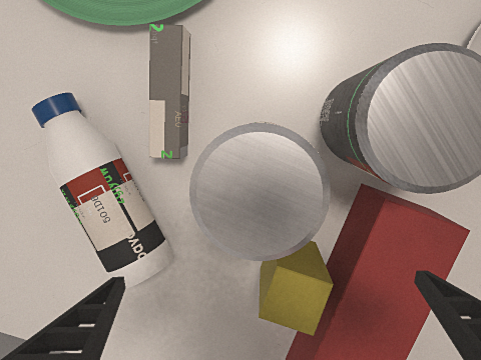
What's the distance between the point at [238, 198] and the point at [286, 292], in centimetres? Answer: 8 cm
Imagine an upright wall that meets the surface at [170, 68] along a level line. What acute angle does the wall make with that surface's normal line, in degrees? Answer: 0°
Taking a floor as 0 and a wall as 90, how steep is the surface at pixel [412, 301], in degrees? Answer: 0°
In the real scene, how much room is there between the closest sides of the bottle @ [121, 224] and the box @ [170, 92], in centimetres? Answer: 2 cm
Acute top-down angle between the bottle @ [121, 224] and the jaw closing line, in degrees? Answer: 64°
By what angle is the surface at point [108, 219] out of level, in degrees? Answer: 13°
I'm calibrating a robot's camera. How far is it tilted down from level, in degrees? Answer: 81°
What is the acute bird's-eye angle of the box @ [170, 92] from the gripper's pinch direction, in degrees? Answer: 86°
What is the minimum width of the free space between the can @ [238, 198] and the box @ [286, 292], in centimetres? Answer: 2 cm
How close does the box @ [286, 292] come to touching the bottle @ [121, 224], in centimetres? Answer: 7 cm
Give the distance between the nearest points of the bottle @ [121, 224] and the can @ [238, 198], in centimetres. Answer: 5 cm
